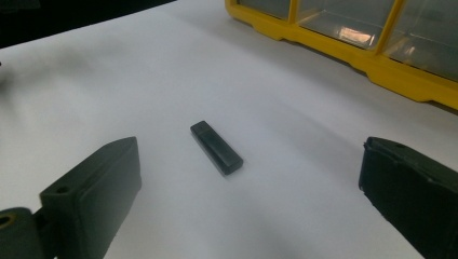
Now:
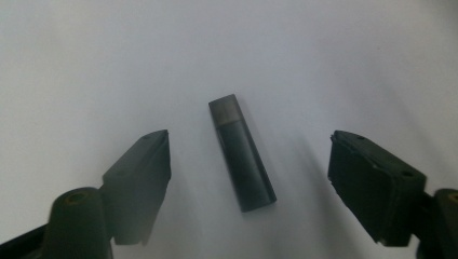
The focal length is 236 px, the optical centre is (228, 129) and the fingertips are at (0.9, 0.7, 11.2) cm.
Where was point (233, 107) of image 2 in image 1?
[205, 125]
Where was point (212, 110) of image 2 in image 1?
[193, 130]
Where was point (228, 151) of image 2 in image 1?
[207, 146]
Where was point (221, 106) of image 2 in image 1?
[198, 126]
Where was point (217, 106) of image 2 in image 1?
[195, 127]
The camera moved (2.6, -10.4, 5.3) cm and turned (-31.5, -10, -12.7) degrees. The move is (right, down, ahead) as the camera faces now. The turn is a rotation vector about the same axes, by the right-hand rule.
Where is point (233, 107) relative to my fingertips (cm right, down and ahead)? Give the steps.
Match in image 1: (205, 125)
Lens distortion: small
Corrected for the turn = (205, 125) rotated by (31.5, 10, 12.7) degrees = (265, -21)
Parallax in y = -21 - 107 = -128 px
Pixels from centre = -21 - 129 = -150 px
Depth = (focal length * move down - pixels from centre * move ahead) / parallax = (236 * (-10.4) - (-150) * 5.3) / (-128) = (-2454.4 - (-795)) / (-128) = -1659.4 / (-128) = 13.0 cm
Right of the camera = (x - centre x) * depth / focal length = (233 - 228) * 13.0 / 236 = 0.3 cm
Down from the camera = (y - centre y) * depth / focal length = (107 - 129) * 13.0 / 236 = -1.2 cm
Offset = (right, down, depth) - fingertips = (0.3, -1.2, 13.0) - (0.9, 0.7, 11.2) = (-0.6, -1.9, 1.8) cm
Between the fingers? no
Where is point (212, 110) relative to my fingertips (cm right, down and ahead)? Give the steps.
Match in image 1: (193, 130)
Lens distortion: small
Corrected for the turn = (193, 130) rotated by (31.5, 10, 12.7) degrees = (250, -17)
Parallax in y = -17 - 110 = -127 px
Pixels from centre = -17 - 129 = -146 px
Depth = (focal length * move down - pixels from centre * move ahead) / parallax = (236 * (-10.4) - (-146) * 5.3) / (-127) = (-2454.4 - (-773.8)) / (-127) = -1680.6 / (-127) = 13.2 cm
Right of the camera = (x - centre x) * depth / focal length = (212 - 228) * 13.2 / 236 = -0.9 cm
Down from the camera = (y - centre y) * depth / focal length = (110 - 129) * 13.2 / 236 = -1.1 cm
Offset = (right, down, depth) - fingertips = (-0.9, -1.1, 13.2) - (0.9, 0.7, 11.2) = (-1.8, -1.8, 2.0) cm
Between the fingers? no
